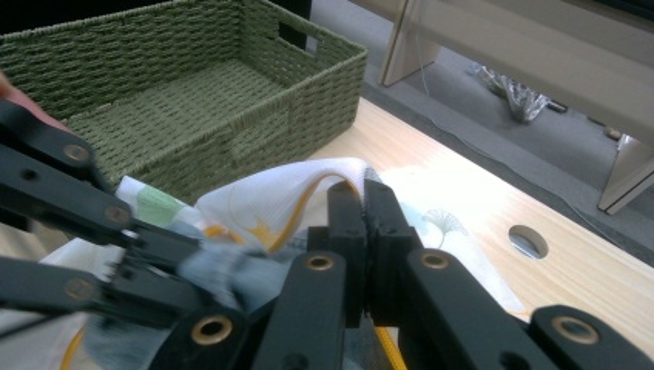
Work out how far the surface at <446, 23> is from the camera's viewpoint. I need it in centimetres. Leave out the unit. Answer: 152.0
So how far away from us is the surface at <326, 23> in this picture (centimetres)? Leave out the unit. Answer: 234.2
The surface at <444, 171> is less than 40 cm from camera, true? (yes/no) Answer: no
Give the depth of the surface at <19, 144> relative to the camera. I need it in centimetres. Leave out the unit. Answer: 10.3
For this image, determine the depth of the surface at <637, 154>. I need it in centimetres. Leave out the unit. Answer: 145.5
